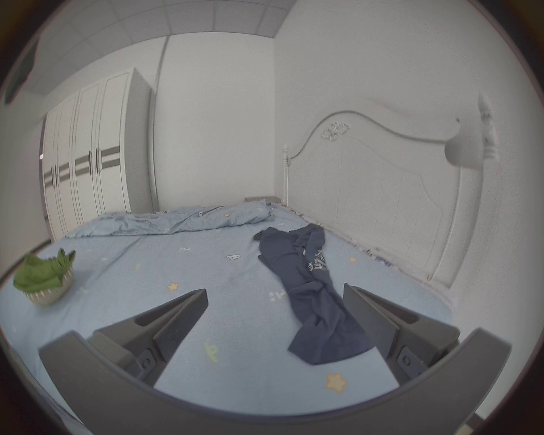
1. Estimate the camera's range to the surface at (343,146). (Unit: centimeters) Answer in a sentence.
The photo places the surface at (343,146) at a depth of 65.8 centimeters.
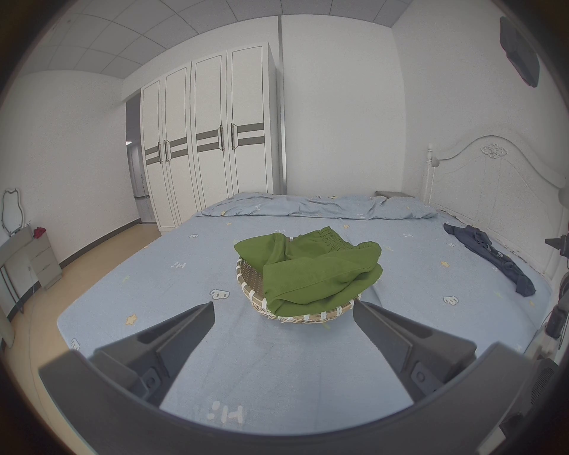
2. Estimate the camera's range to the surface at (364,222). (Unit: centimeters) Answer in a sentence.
The photo places the surface at (364,222) at a depth of 77.4 centimeters.
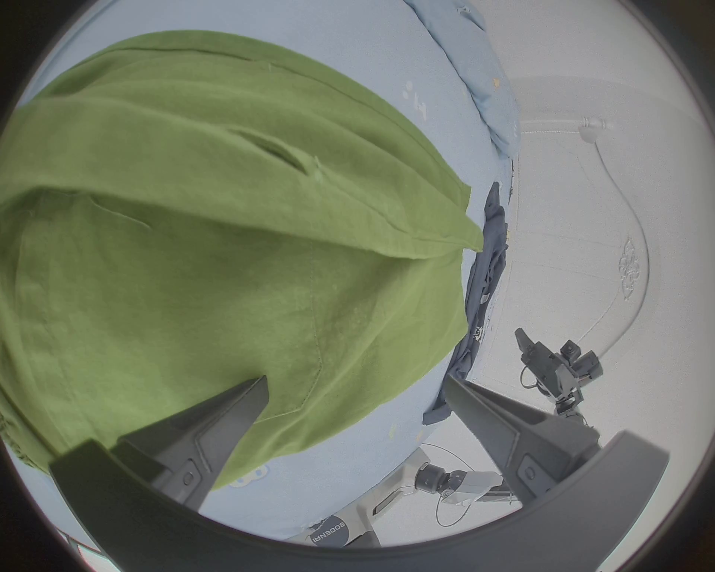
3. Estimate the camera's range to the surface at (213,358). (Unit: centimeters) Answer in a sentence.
The photo places the surface at (213,358) at a depth of 6.9 centimeters.
